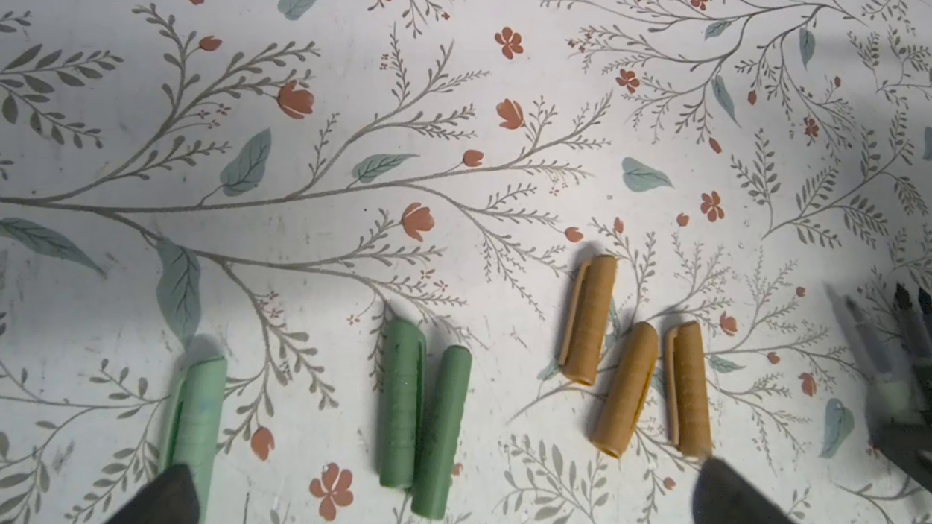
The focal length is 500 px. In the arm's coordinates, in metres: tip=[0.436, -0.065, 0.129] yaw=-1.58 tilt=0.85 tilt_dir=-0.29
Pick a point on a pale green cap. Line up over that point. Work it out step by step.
Pale green cap: at (195, 422)
Where the gripper would land: (357, 438)
Gap right in the picture ~ -0.057 m
Gap up in the picture ~ 0.007 m
Picture right, in the arm's axes = (cos(yaw), sin(yaw)) = (cos(-1.58), sin(-1.58)) = (-0.009, -1.000)
Picture up, in the arm's axes = (-sin(yaw), cos(yaw)) = (1.000, -0.009)
Move = gap right * picture right + gap up * picture up = -0.057 * (-0.009, -1.000) + 0.007 * (1.000, -0.009) = (0.008, 0.057) m
Goal = tip + move = (0.436, -0.065) + (0.008, 0.057) = (0.444, -0.008) m
Distance to move = sqrt(0.008**2 + 0.057**2) = 0.058 m
Lined up already (within 0.02 m)? 0.058 >= 0.02, so no
